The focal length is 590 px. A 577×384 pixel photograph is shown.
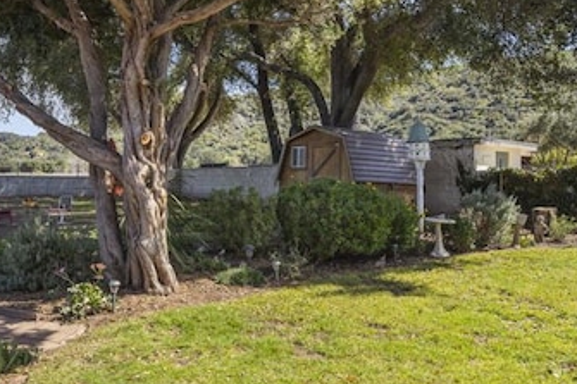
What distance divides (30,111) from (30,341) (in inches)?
130

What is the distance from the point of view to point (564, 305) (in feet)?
20.7

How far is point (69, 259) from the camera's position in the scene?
750 centimetres

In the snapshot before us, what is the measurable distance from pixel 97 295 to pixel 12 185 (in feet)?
84.8

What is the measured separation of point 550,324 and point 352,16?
836cm

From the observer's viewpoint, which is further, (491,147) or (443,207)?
(491,147)

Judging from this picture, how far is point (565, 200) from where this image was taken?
13.5 meters

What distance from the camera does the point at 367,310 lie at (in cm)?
601

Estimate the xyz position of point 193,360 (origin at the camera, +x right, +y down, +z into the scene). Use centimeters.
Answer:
(-75, 132, 457)

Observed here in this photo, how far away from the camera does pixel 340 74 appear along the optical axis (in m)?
15.7

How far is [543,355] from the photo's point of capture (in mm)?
4778

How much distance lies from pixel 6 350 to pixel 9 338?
0.73 metres

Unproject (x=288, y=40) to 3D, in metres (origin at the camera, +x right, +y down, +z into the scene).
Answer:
(-0.02, -3.45, 13.39)

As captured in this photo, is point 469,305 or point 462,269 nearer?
point 469,305

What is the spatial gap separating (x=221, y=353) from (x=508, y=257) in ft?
19.4

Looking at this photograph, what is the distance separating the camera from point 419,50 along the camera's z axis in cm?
1465

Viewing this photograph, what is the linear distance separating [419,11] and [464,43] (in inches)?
54.2

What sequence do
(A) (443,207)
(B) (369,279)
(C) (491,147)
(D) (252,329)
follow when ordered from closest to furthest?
(D) (252,329), (B) (369,279), (A) (443,207), (C) (491,147)

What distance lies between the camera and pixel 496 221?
10.3 metres

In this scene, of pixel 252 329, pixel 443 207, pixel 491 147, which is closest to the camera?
pixel 252 329

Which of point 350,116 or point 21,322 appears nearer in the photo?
point 21,322

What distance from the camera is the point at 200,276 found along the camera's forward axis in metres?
7.75

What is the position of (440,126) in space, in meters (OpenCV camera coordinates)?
(10.78, -4.69, 42.86)
